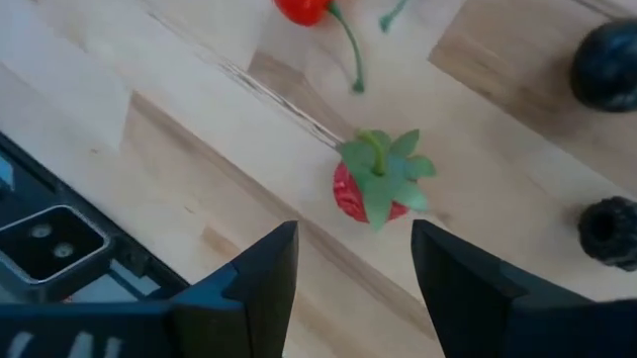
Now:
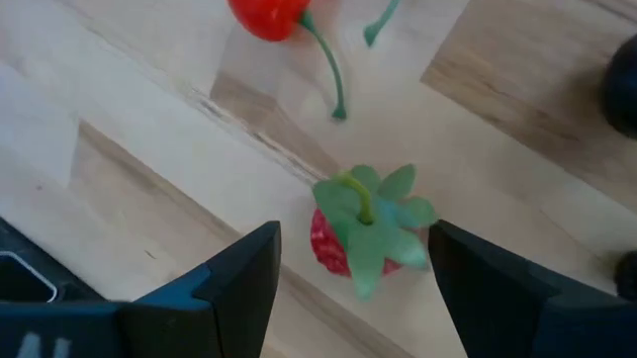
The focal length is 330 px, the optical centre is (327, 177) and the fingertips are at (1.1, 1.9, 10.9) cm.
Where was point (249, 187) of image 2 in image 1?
[277, 148]
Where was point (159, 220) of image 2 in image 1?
[197, 178]
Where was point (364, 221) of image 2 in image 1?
[377, 173]
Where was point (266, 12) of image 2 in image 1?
[301, 1]
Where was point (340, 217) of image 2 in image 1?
[357, 170]
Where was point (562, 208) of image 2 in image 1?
[540, 169]
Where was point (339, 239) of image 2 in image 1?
[356, 187]
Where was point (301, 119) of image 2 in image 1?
[325, 91]
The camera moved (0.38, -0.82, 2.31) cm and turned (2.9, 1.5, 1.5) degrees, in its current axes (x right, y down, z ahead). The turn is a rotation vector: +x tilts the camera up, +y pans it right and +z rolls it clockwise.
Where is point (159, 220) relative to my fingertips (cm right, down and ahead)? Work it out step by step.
Match in image 1: (197, 178)
Lens distortion: small
Corrected for the turn = (197, 178) rotated by (-2.9, -1.5, -1.5) degrees = (187, 198)
Shift in x = 187 − 159 = 28 px
Pixels from centre = 187 − 327 = -140 px
Depth = (focal length × move right − pixels from centre × move ahead) / shift = (330 × 0.38 − (-140) × 2.31) / 28 = (125.4 − (-323.4)) / 28 = 448.8 / 28 = 16.0 cm
Right of the camera = (x − centre x) × depth / focal length = (159 − 327) × 16.0 / 330 = -8.1 cm
Down from the camera = (y − centre y) × depth / focal length = (220 − 177) × 16.0 / 330 = 2.1 cm
Offset = (right, down, depth) − fingertips = (-8.1, 2.1, 16.0) − (1.1, 1.9, 10.9) = (-9.2, 0.2, 5.1) cm
Between the fingers? no
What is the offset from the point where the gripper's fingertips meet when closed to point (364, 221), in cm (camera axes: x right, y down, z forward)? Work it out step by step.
Match in image 1: (377, 173)
Lens distortion: small
Corrected for the turn = (377, 173) rotated by (-2.9, -1.5, -1.5) degrees = (368, 189)
Shift in y = 189 − 221 = -32 px
Pixels from centre = 189 − 177 = 12 px
Depth = (focal length × move down − pixels from centre × move ahead) / shift = (330 × (-0.82) − 12 × 2.31) / (-32) = (-270.6 − 27.72) / (-32) = -298.32 / (-32) = 9.3 cm
Right of the camera = (x − centre x) × depth / focal length = (364 − 327) × 9.3 / 330 = 1.0 cm
Down from the camera = (y − centre y) × depth / focal length = (221 − 177) × 9.3 / 330 = 1.2 cm
Offset = (right, down, depth) − fingertips = (1.0, 1.2, 9.3) − (1.1, 1.9, 10.9) = (-0.1, -0.7, -1.6) cm
Between the fingers? maybe
